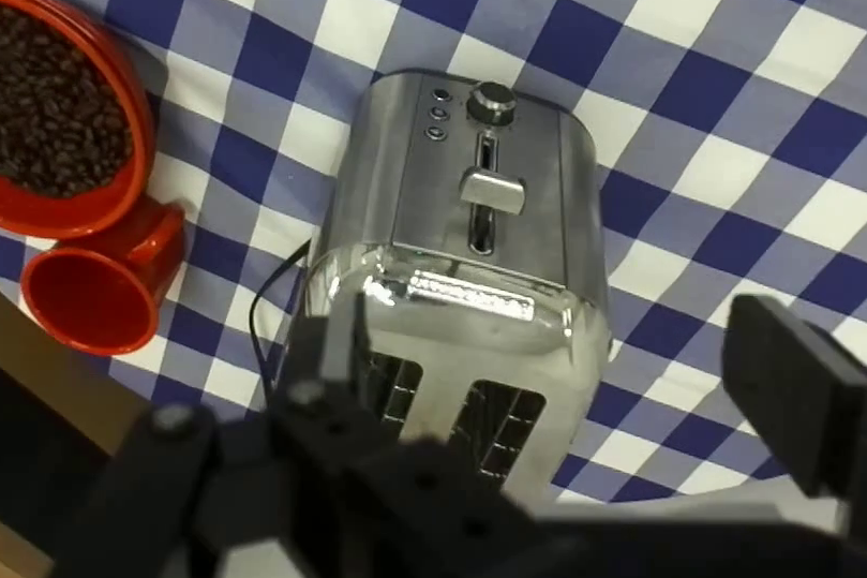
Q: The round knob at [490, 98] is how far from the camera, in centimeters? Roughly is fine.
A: 41 cm
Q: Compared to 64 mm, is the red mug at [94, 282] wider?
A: yep
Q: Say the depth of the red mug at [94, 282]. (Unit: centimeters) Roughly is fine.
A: 54 cm
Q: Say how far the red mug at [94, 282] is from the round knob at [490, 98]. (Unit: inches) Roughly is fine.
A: 12 in
